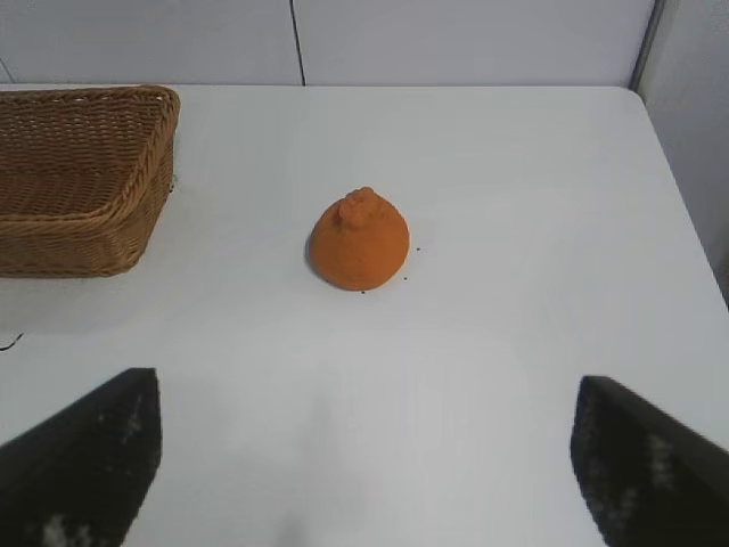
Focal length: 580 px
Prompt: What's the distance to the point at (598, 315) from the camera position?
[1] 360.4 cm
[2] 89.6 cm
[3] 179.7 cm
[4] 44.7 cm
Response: 4

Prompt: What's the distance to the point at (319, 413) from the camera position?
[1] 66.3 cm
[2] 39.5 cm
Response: 2

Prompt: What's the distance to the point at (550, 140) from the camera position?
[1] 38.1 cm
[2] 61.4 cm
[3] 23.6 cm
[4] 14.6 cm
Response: 2

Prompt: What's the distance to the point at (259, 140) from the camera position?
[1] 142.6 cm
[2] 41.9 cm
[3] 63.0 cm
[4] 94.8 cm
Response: 3

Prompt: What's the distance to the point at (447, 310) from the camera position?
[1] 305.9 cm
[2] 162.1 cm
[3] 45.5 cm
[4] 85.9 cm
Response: 3

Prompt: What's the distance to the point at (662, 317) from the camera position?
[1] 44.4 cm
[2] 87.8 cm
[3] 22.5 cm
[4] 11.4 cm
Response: 1

